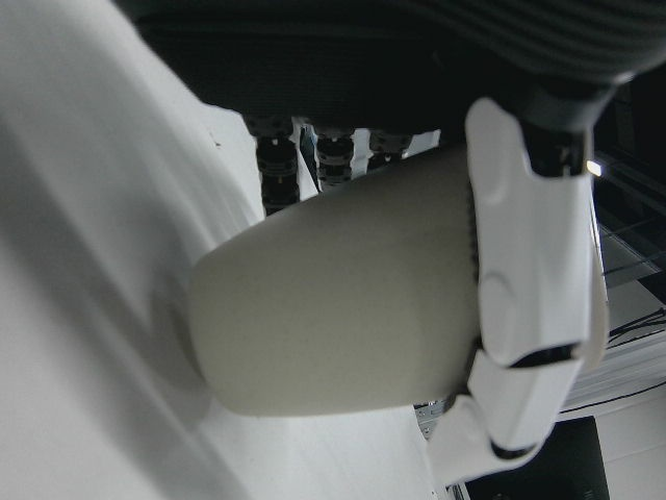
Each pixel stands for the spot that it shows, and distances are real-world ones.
Q1. Could you work out the distance between point <119, 320> and point <280, 301>?
A1. 0.047 meters

Q2. Which lies at the greater depth: point <548, 147> or point <367, 358>?
A2. Point <367, 358>

Q3. cup visible?
A3. Yes

